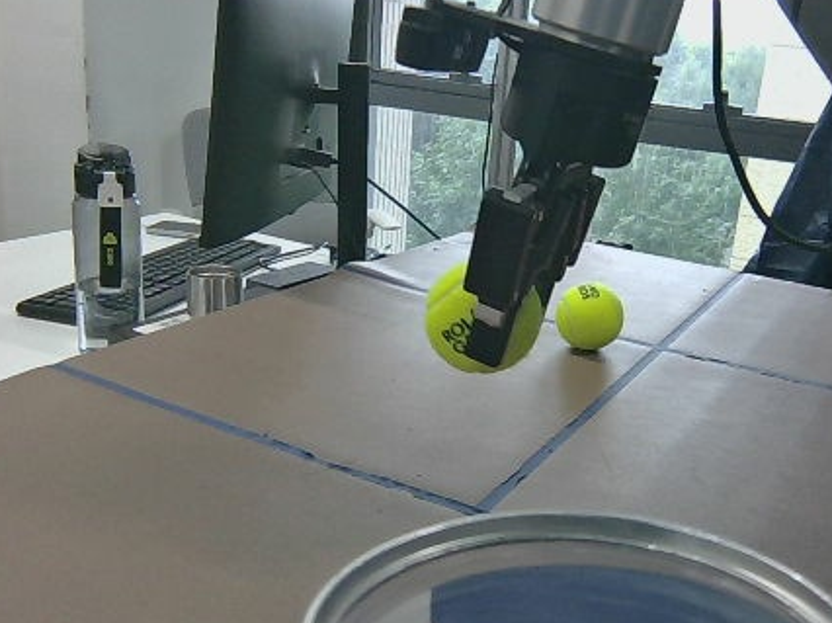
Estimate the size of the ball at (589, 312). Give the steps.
Real size ~ 6.4 cm
Opposite edges: (589, 284), (589, 350)
Apparent size = 350 - 284 = 66 px
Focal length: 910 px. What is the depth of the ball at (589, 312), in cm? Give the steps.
Distance from the camera = focal length * real size / apparent size = 910 * 6.4 / 66 = 88.2 cm
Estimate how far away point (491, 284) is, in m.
0.436
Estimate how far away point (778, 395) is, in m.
0.839
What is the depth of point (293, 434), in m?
0.668
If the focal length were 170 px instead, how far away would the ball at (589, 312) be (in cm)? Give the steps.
Distance from the camera = focal length * real size / apparent size = 170 * 6.4 / 66 = 16.5 cm
